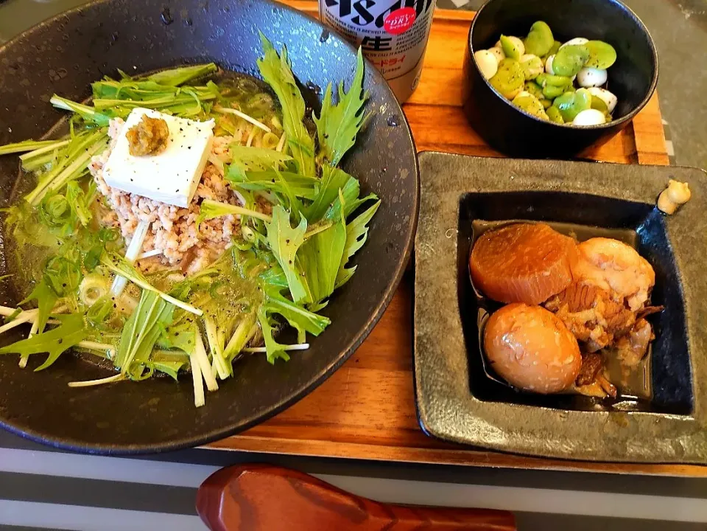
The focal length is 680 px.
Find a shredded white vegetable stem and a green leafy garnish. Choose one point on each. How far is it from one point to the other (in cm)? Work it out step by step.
Shredded white vegetable stem: pixel (130, 256), depth ≈ 33.8 cm
Green leafy garnish: pixel (289, 105), depth ≈ 35.8 cm
Difference across the image ≈ 11.0 cm
Depth difference = 35.8 - 33.8 = 2.0 cm
Total distance = sqrt(difference across the image^2 + depth difference^2) = sqrt(11.0^2 + 2.0^2) = 11.2 cm
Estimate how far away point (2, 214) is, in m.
0.349
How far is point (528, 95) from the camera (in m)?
0.391
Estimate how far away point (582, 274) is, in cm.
35.8
